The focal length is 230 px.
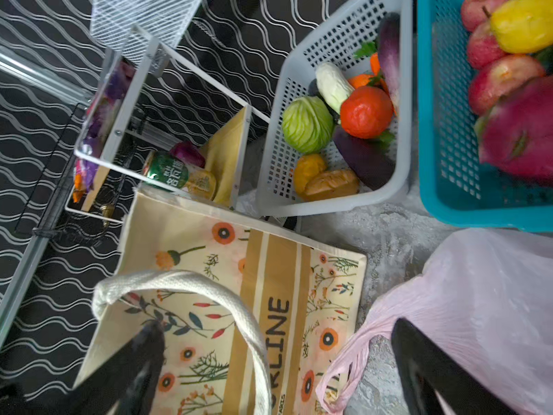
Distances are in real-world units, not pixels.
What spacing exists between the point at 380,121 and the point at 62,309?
0.786 metres

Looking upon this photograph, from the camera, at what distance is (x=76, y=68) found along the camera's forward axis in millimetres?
596

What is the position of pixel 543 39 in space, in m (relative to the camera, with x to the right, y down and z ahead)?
(0.251, -0.147, 0.211)

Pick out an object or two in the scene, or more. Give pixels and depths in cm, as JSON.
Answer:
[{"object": "pink dragon fruit", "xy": [551, 132], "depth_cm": 17.7}, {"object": "yellow fruit", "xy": [530, 21], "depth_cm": 20.5}, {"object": "green can", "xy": [166, 172], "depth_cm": 36.4}]

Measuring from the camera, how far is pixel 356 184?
0.348 m

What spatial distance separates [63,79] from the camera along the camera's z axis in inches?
24.69

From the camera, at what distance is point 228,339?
0.229 m

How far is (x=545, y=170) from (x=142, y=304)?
1.148ft

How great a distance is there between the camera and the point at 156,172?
14.08 inches

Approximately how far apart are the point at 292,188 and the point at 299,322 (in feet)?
0.779

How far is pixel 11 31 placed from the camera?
52.2cm

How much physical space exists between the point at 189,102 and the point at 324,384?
68.9 centimetres

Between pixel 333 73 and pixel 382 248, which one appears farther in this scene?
pixel 333 73

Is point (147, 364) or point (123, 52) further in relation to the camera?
point (123, 52)

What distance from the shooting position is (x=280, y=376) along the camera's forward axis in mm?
263

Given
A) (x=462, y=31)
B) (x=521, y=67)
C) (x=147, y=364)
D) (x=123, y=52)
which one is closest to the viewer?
(x=147, y=364)

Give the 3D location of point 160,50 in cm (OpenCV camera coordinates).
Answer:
(-17.8, -22.7, 35.2)

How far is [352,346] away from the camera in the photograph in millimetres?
293
